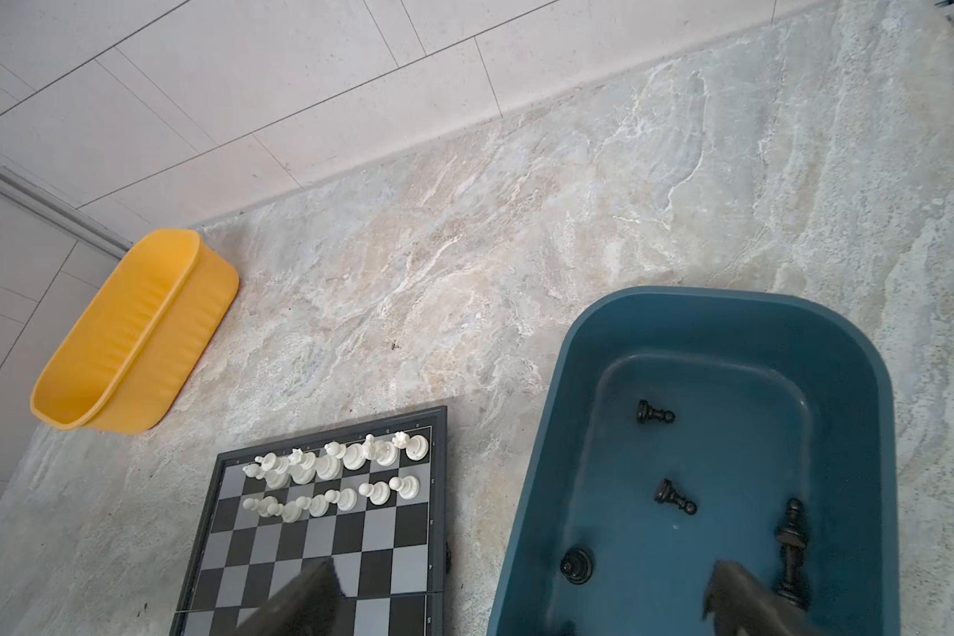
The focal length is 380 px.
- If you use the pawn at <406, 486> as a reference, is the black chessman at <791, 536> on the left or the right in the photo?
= right
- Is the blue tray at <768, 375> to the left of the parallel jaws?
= No
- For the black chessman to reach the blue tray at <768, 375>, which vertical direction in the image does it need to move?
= up
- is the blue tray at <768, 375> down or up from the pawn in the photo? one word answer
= up
